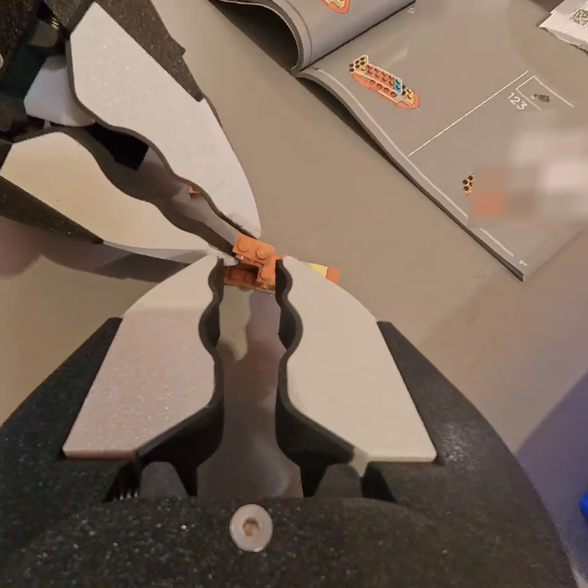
From the lens, the spot at <511, 372> is about 19.1 centimeters away.
The image puts the spot at <347, 448> at a depth of 6.7 centimeters.
In the real scene, the grey table at pixel <352, 230> and the spot at <125, 375> are separated by 16.1 centimeters, point to point.
Looking through the camera, the spot at <400, 255> is about 20.6 centimeters away.
The direct distance between the orange brick assembly at pixel <246, 278> and the open instruction booklet at pixel <421, 85> works out to 18.6 centimeters.
Comparing how far the orange brick assembly at pixel <246, 278> and the open instruction booklet at pixel <421, 85> are from the camera, the nearer is the orange brick assembly.
Straight-line distance, the spot at <511, 372> to the spot at <303, 269>: 13.6 centimeters.
